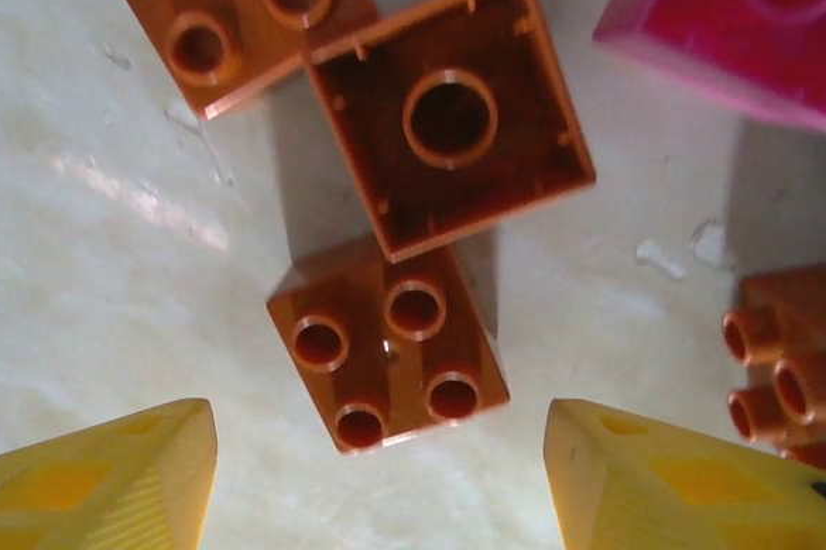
[request] Taking image rows numbered from the bottom, is the row of the stud-up orange brick seen at (390, 346) minus the row of the overturned brick seen at (451, 106) positive or negative?
A: positive
B: negative
[reply] B
[request] If a scanner read this picture from top to bottom, which of the stud-up orange brick seen at (390, 346) or the overturned brick seen at (451, 106) would get scanned last?
A: the overturned brick
B: the stud-up orange brick
[reply] B
